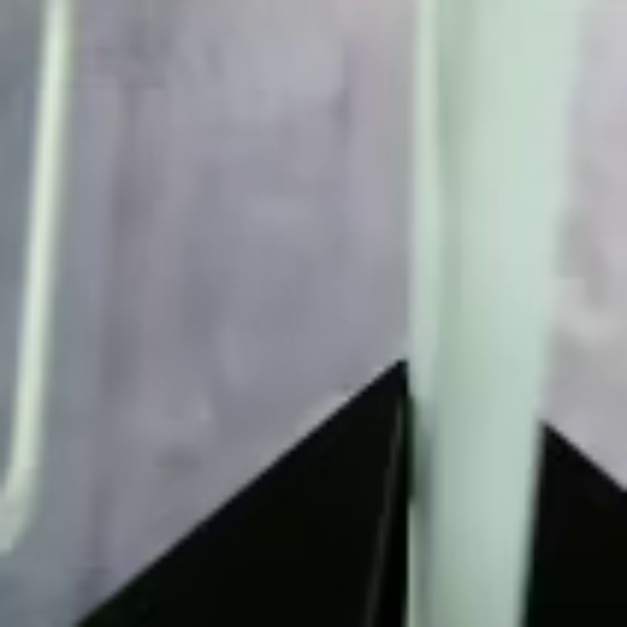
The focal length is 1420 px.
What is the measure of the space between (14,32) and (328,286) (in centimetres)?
9.9

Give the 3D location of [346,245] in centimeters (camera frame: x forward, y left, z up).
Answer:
(31.3, -0.7, 1.5)

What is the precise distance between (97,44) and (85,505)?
10.7 cm

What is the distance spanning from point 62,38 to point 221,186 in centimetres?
5.3

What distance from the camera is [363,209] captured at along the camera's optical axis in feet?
1.019

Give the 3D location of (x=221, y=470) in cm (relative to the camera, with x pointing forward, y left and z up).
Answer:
(32.6, 2.0, -3.5)

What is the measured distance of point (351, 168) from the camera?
0.311m

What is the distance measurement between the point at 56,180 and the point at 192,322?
4.7cm

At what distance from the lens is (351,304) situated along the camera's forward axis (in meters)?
0.312

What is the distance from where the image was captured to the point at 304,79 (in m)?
0.315

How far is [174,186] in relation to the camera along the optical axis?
1.076 ft

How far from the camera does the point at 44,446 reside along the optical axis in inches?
13.36

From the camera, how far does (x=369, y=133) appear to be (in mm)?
309

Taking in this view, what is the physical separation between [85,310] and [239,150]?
0.053 m

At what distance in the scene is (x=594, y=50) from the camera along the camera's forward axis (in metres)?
0.291

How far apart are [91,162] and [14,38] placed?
0.036 m

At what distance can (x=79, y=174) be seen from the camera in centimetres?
33.5

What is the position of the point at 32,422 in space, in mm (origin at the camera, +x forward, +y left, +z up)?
(337, 65, -25)
